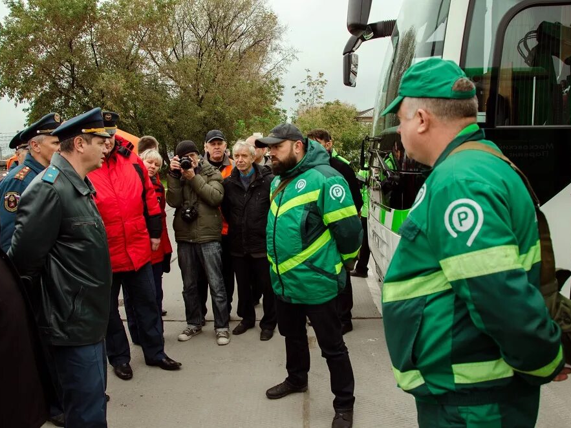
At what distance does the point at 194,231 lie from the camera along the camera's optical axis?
467cm

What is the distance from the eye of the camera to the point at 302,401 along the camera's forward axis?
3.53 m

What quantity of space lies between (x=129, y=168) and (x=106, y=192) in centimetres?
31

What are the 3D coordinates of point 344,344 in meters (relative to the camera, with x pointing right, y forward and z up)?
(0.38, 3.16, -0.85)

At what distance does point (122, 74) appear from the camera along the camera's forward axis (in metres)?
25.8

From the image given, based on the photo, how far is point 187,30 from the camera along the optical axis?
1234 inches

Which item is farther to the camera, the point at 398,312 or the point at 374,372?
the point at 374,372

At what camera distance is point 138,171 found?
4.11m

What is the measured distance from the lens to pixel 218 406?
11.6 feet

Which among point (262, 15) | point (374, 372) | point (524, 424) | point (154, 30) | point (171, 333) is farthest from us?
point (262, 15)

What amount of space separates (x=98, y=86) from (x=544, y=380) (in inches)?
1019

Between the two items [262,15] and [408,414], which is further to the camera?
[262,15]

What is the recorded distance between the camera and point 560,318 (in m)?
1.56

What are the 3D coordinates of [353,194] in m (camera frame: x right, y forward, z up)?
(0.65, 4.62, 0.19)

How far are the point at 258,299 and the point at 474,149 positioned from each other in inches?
176

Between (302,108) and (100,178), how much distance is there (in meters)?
23.9

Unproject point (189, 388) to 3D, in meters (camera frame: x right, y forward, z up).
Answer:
(-0.76, 3.85, -1.38)

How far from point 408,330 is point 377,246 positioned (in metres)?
2.96

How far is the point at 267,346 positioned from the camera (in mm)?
4609

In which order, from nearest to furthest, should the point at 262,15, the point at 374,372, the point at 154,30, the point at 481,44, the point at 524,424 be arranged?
1. the point at 524,424
2. the point at 481,44
3. the point at 374,372
4. the point at 154,30
5. the point at 262,15

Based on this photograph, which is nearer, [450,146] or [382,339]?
[450,146]

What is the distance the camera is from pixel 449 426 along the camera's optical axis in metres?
1.53

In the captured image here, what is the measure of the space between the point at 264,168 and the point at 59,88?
24847 mm
